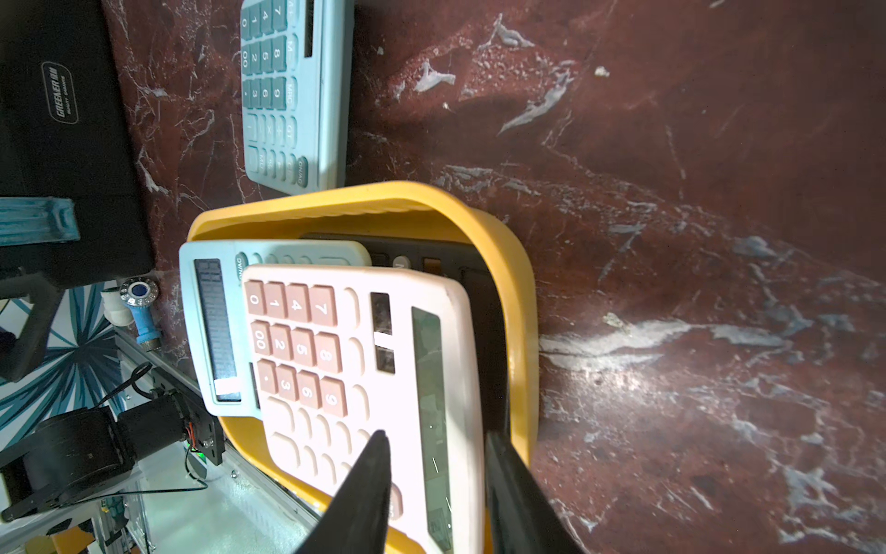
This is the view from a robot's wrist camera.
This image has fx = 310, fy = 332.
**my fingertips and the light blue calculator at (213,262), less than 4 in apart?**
no

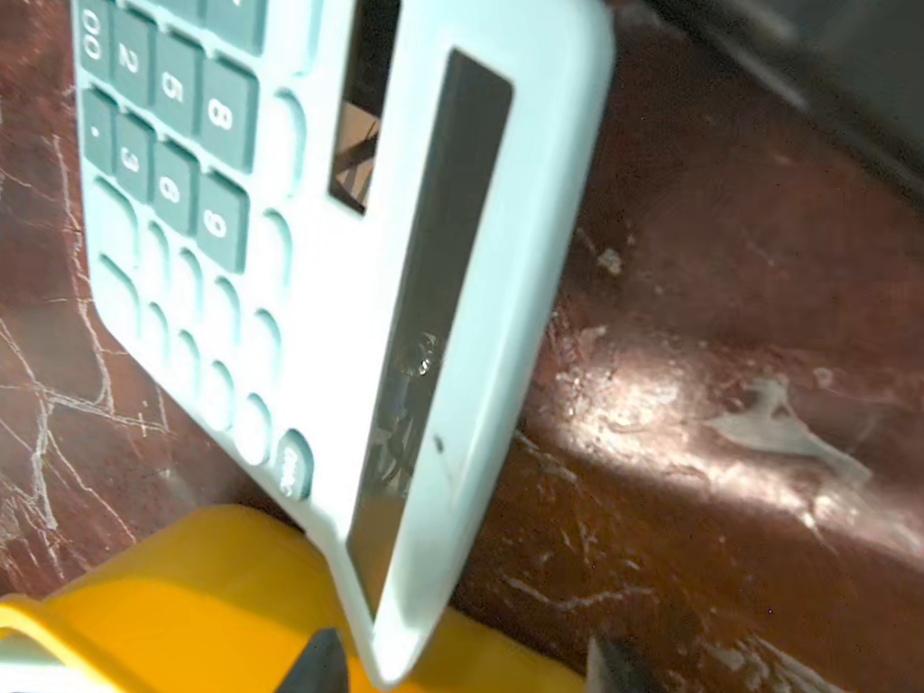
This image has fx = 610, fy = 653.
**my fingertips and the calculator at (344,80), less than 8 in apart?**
yes

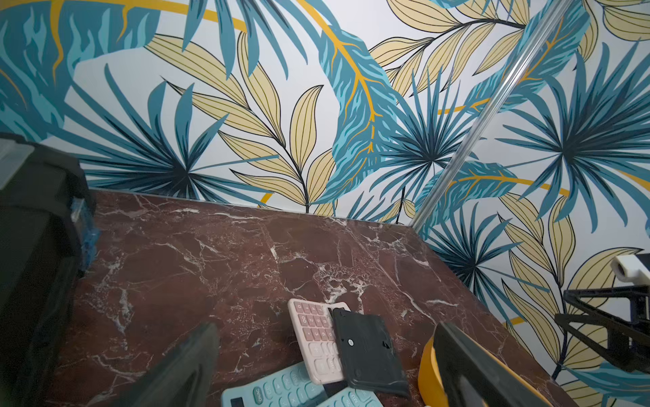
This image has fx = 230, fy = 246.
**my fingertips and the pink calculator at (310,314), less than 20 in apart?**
yes

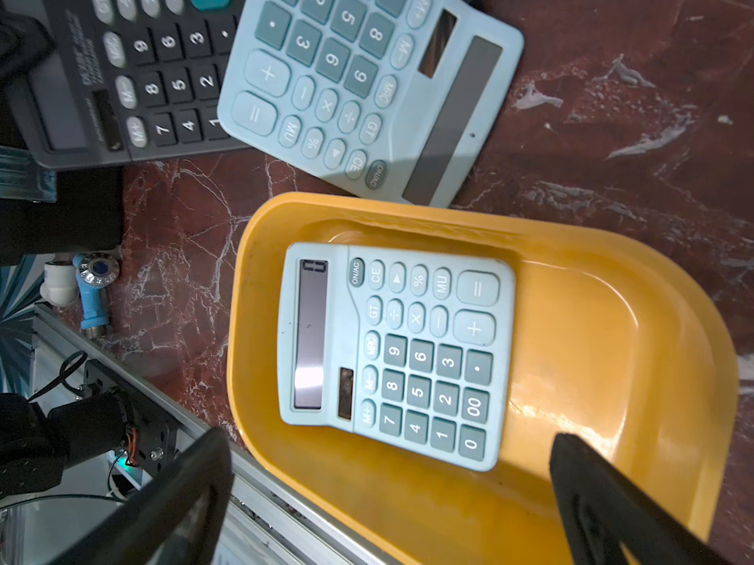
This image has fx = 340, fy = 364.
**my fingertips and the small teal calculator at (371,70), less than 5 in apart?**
no

